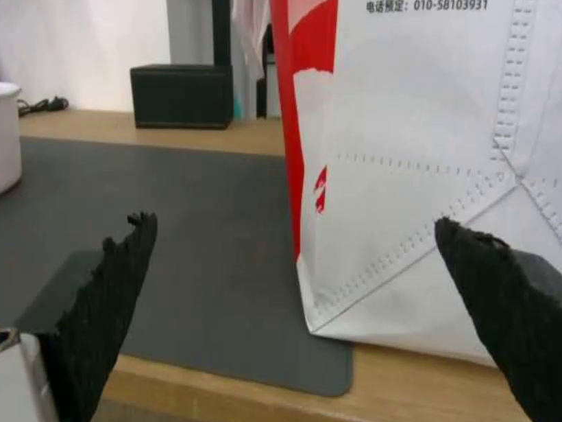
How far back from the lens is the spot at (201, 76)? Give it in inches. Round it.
Around 28 in

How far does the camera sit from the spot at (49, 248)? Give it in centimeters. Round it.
Around 33 cm

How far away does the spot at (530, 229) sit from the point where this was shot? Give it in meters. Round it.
Around 0.18 m

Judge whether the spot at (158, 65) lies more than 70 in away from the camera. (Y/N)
N

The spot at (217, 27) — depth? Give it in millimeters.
Around 923 mm

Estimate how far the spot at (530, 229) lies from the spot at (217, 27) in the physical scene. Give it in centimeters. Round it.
Around 89 cm

